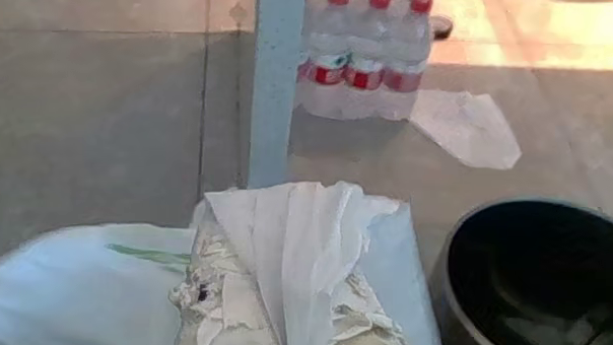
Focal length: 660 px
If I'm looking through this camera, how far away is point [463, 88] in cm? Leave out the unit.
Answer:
129.2
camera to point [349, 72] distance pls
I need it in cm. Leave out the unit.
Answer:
112.1
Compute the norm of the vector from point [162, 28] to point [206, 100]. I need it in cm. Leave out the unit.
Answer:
24.1
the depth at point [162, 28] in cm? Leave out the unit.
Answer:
131.9
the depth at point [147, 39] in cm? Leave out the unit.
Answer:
129.1
